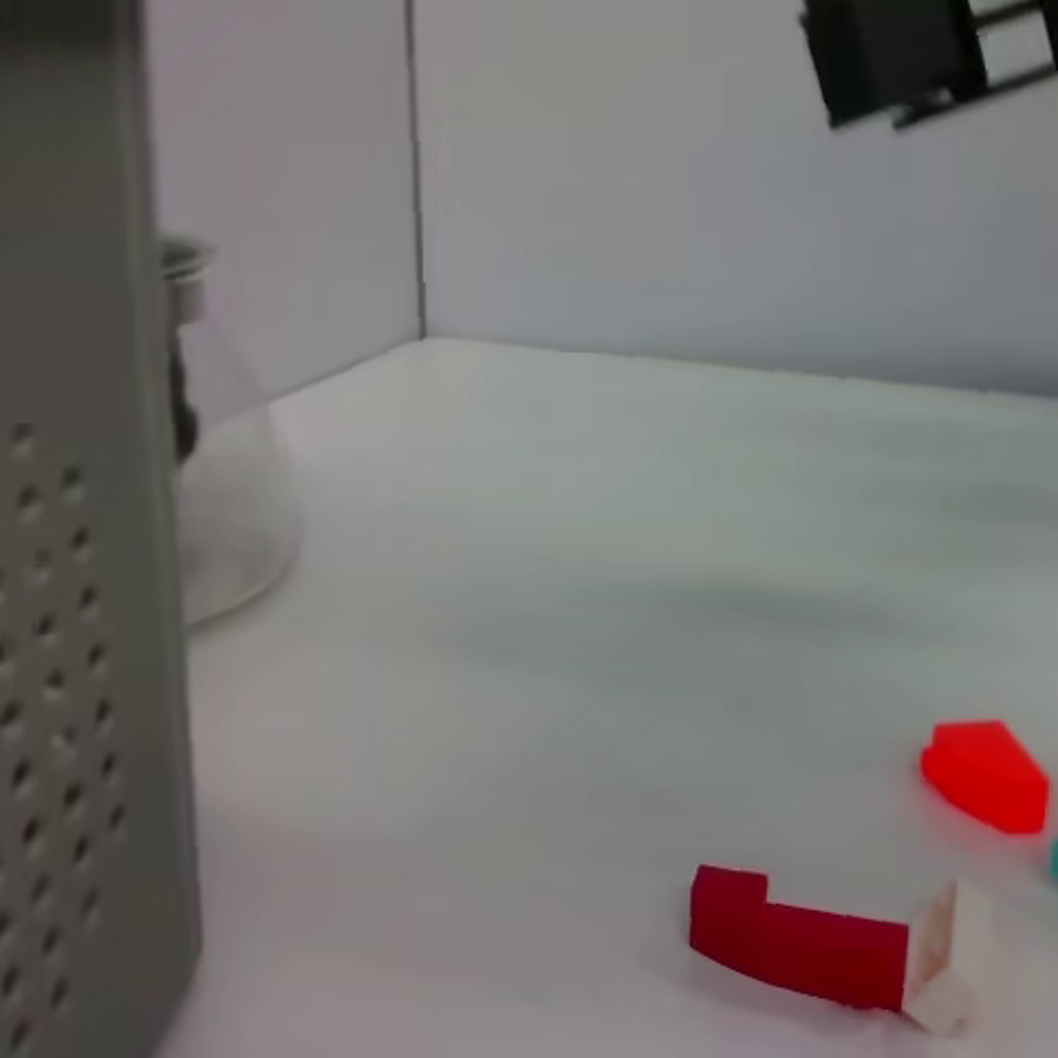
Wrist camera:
Camera-to-bright red block at (981, 770) range?
Seen from the camera, the bright red block at (981, 770) lies at a depth of 13.6 in.
Camera-to-white block at (948, 997) range?
Seen from the camera, the white block at (948, 997) lies at a depth of 10.7 in.
Camera-to-dark red block at (845, 959) range?
Seen from the camera, the dark red block at (845, 959) lies at a depth of 11.0 in.
I'd like to know the width of the bright red block at (981, 770).
The bright red block at (981, 770) has a width of 0.9 in.
